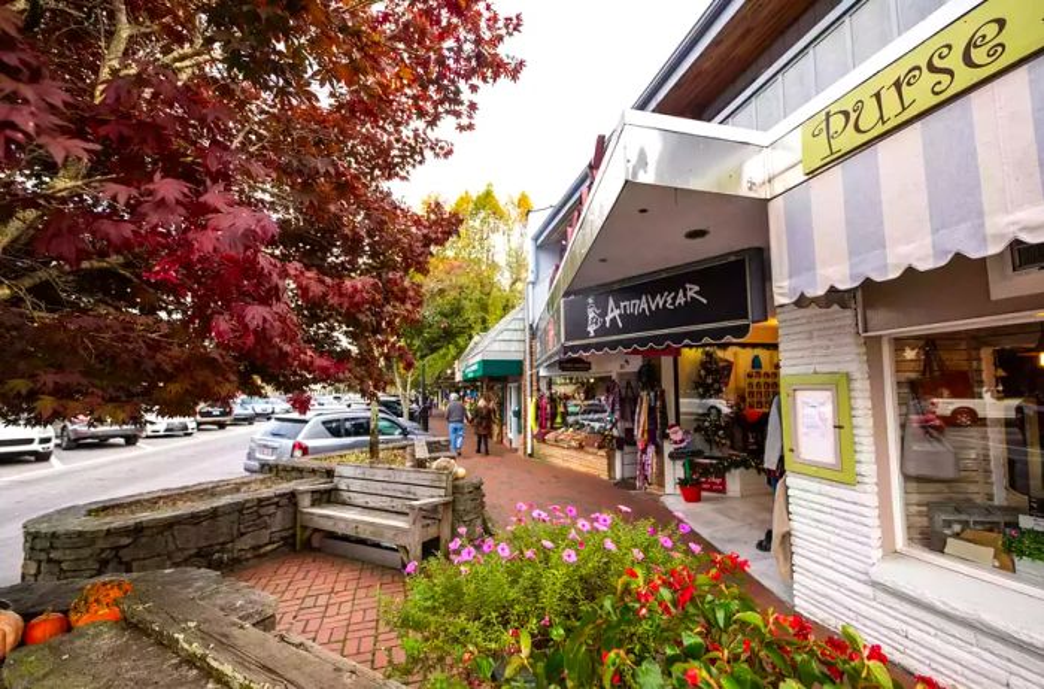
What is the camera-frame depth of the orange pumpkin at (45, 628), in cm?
247.3
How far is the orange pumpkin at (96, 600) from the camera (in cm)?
265.2
